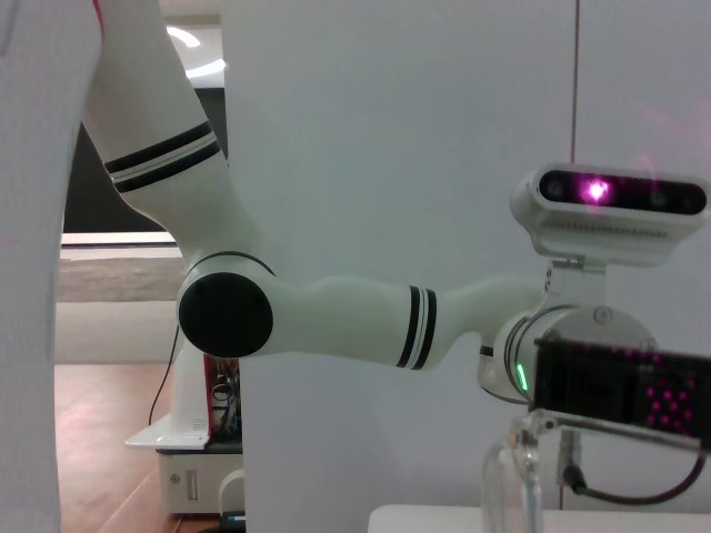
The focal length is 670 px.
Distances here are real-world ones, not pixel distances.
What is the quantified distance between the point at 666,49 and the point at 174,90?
0.497 m

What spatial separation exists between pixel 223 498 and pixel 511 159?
1.174m

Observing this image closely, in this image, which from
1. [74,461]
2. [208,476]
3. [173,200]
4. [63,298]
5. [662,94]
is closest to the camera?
[173,200]

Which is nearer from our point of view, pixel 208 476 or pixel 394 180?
pixel 394 180

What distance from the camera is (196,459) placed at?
1.545m

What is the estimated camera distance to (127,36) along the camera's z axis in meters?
0.357

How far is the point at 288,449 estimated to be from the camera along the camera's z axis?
0.755m

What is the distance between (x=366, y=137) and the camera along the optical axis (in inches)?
27.06

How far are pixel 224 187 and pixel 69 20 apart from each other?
151mm

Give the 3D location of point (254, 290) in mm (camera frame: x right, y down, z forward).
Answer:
(-65, 13, 403)

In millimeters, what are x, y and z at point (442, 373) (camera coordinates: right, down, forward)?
(86, 114, 731)

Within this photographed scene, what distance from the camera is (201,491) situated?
5.144 feet

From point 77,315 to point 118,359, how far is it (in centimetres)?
45.3

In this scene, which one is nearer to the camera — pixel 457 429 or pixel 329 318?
pixel 329 318

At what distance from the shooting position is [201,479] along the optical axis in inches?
61.44

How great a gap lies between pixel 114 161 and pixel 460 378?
0.459 metres

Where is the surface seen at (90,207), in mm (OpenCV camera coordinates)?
(-1516, -342, 3773)

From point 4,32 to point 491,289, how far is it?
326 mm

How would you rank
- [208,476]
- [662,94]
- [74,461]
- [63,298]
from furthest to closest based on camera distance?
[63,298], [74,461], [208,476], [662,94]

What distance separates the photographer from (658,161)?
0.678 m

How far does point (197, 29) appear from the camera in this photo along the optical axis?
7.991ft

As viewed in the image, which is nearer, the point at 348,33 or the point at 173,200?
the point at 173,200

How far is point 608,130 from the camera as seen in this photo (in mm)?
675
